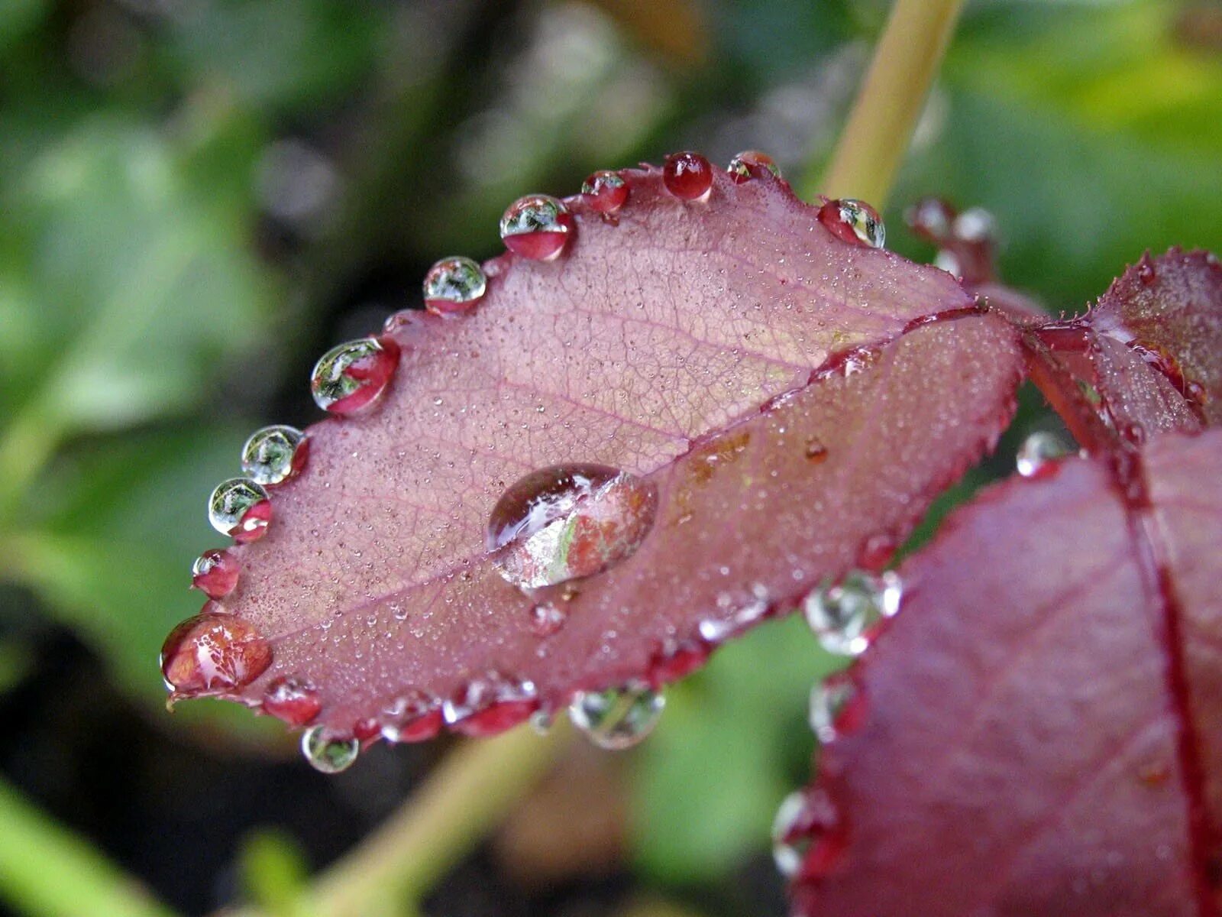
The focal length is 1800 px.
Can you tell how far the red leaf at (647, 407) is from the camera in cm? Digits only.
6.1
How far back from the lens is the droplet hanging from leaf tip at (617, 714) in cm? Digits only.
7.1
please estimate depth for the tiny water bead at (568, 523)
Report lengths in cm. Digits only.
6.0
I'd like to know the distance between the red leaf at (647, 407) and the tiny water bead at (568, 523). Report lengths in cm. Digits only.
0.5
